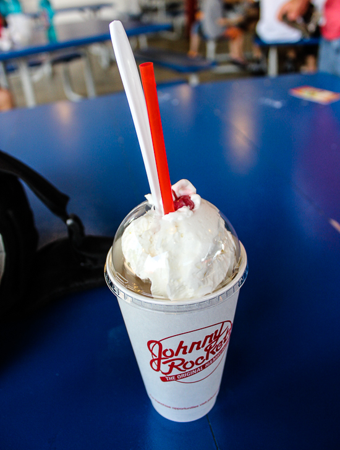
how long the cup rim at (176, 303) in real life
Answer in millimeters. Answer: 85 millimetres or so.
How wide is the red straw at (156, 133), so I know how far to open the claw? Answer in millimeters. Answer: About 7 millimetres.
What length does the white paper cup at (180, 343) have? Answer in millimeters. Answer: Best guess, 136 millimetres.
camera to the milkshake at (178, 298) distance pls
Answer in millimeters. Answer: 317 millimetres or so.
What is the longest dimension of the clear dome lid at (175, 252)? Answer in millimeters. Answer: I'd say 90 millimetres.
